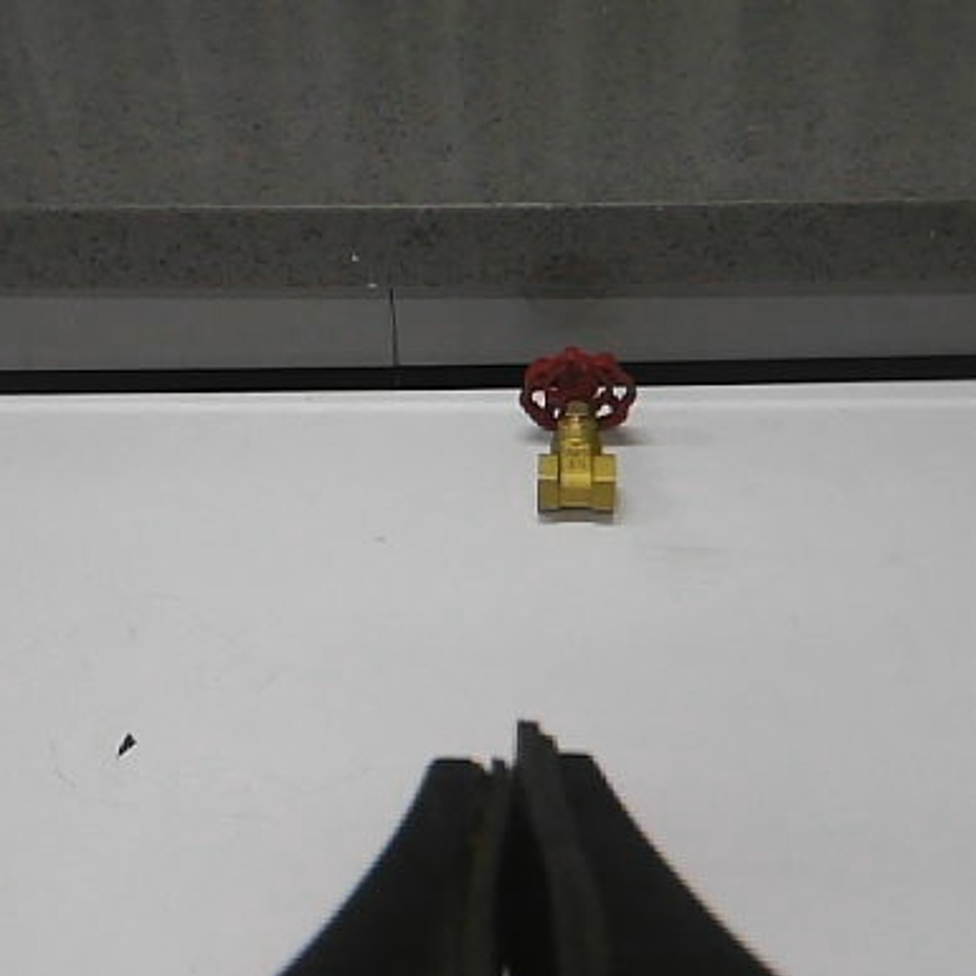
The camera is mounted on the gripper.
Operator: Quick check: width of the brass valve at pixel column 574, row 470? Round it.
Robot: 3 cm
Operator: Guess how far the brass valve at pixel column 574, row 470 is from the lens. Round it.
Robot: 53 cm
